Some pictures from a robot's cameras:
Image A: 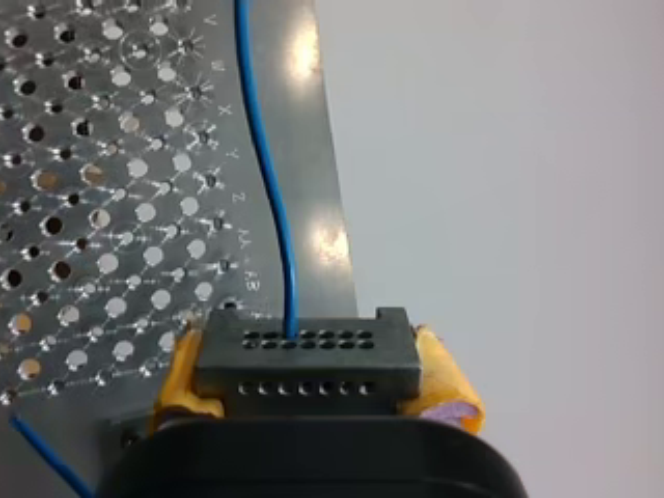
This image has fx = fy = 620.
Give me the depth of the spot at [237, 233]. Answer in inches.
11.4 inches
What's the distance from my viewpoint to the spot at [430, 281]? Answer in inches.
13.5 inches
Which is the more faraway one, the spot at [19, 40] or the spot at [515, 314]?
the spot at [515, 314]
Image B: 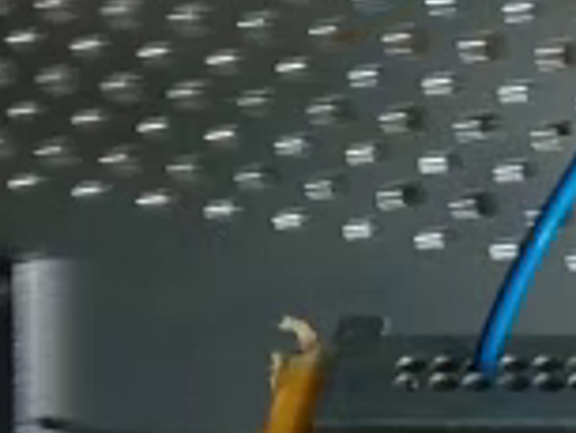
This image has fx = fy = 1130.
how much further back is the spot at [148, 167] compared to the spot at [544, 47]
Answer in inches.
1.9 inches
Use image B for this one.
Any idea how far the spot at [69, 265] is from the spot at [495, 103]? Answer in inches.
5.2 inches
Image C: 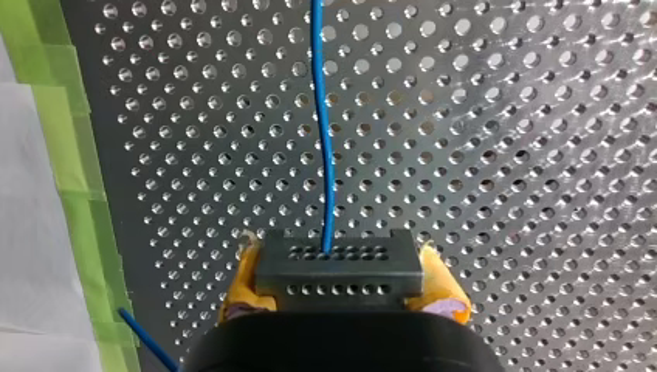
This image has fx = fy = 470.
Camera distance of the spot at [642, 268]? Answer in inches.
12.7 inches
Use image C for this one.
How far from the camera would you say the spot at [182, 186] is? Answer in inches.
13.7 inches
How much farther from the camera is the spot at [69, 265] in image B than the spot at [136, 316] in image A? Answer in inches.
2.3 inches
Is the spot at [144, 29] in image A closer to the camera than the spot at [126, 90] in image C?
yes
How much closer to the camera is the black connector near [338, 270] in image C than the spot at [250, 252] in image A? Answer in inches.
7.0 inches
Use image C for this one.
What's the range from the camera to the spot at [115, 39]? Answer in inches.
12.1 inches
